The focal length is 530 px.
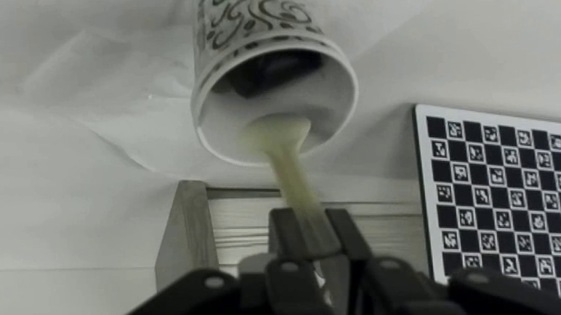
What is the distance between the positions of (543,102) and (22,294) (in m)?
0.579

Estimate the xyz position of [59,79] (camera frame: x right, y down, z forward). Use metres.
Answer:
(-0.165, -0.059, 0.384)

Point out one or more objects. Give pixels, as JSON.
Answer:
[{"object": "plastic spoon", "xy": [289, 169]}]

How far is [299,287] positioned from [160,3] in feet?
0.935

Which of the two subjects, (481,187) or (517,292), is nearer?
(517,292)

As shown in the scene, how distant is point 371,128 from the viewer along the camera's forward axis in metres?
0.517

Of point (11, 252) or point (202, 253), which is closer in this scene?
point (202, 253)

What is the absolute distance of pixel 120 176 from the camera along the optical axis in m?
0.485

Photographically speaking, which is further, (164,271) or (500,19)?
(164,271)

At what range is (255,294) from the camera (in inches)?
4.87

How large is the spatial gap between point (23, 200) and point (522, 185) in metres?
0.464

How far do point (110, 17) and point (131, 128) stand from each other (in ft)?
0.367

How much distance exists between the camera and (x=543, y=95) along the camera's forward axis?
21.19 inches

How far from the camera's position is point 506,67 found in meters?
0.494

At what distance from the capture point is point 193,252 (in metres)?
0.469

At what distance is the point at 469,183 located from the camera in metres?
0.491

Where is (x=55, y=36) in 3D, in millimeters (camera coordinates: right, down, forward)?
(-156, -84, 357)

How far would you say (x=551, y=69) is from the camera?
510 millimetres
